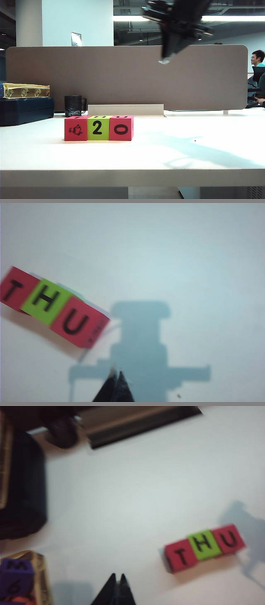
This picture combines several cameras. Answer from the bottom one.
What about the purple block at column 15, row 580, within 30 in of the jaw tips? -> yes
